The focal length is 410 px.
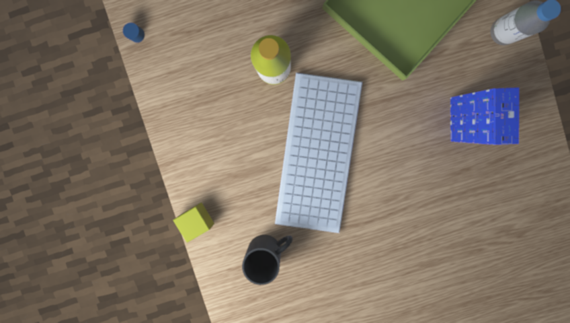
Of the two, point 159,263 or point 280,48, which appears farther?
point 159,263

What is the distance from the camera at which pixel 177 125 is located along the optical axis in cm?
81.6

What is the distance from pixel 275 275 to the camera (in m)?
0.738

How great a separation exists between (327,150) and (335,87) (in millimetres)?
122

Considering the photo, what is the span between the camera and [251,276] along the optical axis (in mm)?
756

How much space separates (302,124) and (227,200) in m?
0.216

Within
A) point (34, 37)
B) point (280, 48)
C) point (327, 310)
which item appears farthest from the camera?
point (34, 37)

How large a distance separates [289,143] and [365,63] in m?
0.216

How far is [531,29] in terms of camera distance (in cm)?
68.8

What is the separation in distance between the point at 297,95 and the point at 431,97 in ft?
0.866

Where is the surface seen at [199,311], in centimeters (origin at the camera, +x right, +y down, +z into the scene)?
(-37.7, 66.7, 181.1)

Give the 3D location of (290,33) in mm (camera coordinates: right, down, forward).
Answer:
(11, -249, 799)

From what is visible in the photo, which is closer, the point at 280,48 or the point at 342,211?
the point at 280,48

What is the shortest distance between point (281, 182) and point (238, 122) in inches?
5.77

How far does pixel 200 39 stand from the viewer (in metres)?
0.803

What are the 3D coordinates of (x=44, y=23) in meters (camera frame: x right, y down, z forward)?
(-1.019, -0.581, 1.726)

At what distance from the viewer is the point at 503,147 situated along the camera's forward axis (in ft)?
2.656

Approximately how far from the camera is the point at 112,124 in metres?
1.754

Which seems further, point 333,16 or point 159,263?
point 159,263

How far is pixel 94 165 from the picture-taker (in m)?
1.768

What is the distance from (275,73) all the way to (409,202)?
38.0 cm

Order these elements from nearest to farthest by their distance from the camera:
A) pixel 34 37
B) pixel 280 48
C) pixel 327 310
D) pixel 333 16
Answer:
1. pixel 280 48
2. pixel 333 16
3. pixel 327 310
4. pixel 34 37

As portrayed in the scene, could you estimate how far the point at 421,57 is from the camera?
79.6cm
